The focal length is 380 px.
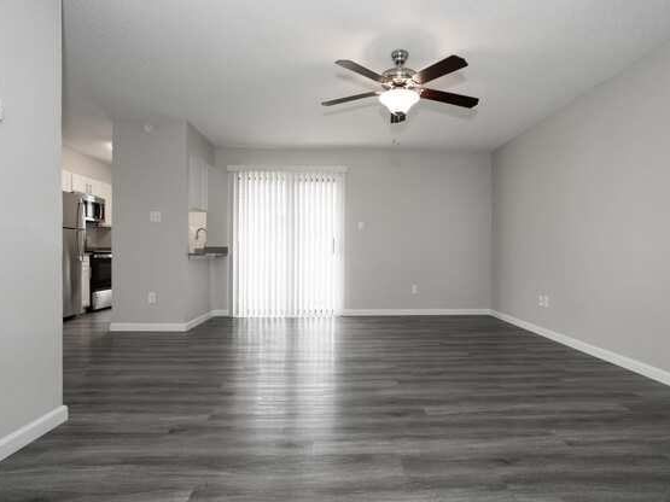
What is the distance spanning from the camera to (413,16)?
2562 mm

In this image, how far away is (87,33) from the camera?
9.40ft

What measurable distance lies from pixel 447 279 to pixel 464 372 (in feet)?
10.1

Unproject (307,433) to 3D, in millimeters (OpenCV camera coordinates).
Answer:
(-147, 984, 2041)

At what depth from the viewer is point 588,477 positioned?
5.28 ft

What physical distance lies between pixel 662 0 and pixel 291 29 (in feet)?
7.97

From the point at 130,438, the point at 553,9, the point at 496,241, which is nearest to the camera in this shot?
the point at 130,438

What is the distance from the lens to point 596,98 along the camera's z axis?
354 centimetres

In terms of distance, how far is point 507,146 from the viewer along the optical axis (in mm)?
5455

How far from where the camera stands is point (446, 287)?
5.99 meters

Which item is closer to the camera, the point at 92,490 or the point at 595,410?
the point at 92,490

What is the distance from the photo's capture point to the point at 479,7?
8.05 ft

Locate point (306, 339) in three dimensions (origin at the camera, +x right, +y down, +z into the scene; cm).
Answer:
(-32, 100, 425)

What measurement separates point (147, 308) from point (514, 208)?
504cm

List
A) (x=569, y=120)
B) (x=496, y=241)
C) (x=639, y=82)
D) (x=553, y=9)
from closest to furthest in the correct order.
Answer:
1. (x=553, y=9)
2. (x=639, y=82)
3. (x=569, y=120)
4. (x=496, y=241)

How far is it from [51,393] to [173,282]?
107 inches

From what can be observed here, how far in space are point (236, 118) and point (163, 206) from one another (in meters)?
1.41

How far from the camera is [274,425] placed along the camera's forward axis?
2148mm

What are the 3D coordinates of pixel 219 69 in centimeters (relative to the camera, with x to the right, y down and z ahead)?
(-102, -160, 338)

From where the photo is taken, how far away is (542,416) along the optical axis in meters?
2.20

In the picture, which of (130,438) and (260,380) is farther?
(260,380)

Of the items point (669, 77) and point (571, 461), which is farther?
point (669, 77)

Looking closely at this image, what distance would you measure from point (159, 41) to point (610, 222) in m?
4.11
